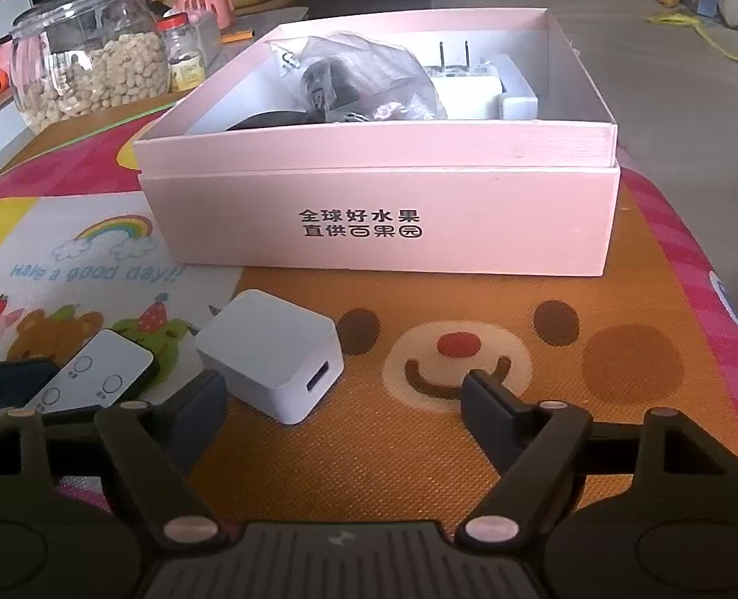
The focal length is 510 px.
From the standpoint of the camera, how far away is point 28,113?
64.0cm

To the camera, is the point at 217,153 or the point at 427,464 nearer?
the point at 427,464

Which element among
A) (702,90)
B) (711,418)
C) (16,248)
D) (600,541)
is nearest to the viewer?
(600,541)

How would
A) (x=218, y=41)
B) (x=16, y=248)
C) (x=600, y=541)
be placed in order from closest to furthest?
(x=600, y=541) < (x=16, y=248) < (x=218, y=41)

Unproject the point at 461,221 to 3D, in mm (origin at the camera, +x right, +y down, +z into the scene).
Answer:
(35, -29, 192)

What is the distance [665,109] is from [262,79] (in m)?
0.438

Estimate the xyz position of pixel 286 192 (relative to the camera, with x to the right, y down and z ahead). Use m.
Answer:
(-0.033, -0.043, 0.199)

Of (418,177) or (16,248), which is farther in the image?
(16,248)

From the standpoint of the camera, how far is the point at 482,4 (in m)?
1.008

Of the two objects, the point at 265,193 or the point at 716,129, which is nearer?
the point at 265,193

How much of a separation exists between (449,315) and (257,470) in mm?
91

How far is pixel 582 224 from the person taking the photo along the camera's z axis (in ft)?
0.598

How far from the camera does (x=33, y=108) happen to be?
63.6cm

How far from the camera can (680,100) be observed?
0.483 meters

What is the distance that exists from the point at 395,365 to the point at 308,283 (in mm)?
61

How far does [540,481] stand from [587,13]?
104.4cm

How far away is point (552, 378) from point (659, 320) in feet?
0.173

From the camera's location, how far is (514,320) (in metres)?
0.189

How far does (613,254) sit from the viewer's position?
207 millimetres

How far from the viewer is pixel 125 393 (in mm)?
176

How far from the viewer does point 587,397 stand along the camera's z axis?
15.9cm

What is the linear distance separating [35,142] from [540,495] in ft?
1.980

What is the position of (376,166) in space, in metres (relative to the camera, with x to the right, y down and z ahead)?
(0.003, -0.049, 0.184)
